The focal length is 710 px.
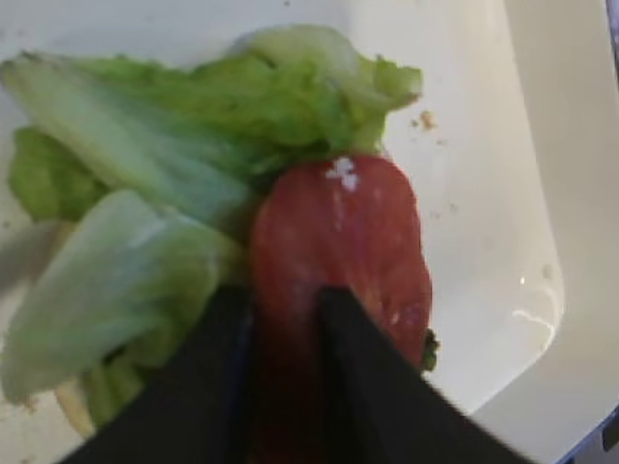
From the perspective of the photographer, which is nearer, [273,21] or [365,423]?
[365,423]

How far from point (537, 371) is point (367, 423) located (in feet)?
0.558

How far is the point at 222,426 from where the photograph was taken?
7.9cm

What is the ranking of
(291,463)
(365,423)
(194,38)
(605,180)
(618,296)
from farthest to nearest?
1. (618,296)
2. (605,180)
3. (194,38)
4. (291,463)
5. (365,423)

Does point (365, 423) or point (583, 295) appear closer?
point (365, 423)

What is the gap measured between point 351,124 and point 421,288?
3.3cm

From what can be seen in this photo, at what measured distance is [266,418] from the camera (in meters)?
0.115

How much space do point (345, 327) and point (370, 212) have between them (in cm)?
3.0

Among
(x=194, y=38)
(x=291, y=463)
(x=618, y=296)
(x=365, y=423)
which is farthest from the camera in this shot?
(x=618, y=296)

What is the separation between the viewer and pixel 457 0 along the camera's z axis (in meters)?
0.177

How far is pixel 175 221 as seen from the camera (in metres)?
0.118

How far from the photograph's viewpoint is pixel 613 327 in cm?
22.5

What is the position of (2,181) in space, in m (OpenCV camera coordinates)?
(-0.059, -0.010, 0.134)

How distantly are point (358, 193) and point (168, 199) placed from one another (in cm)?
3.3

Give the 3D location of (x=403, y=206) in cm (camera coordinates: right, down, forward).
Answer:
(1.7, -0.5, 13.2)

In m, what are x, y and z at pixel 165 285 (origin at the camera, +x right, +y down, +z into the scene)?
(-0.024, 0.009, 0.118)

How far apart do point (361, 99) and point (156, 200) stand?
0.044 m

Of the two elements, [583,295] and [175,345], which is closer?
[175,345]

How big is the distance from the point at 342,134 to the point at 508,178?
0.091m

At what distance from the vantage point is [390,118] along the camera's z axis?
0.177 m

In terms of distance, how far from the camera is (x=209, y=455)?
7.1 cm

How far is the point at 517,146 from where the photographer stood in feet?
0.668

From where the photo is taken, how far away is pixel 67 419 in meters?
0.157
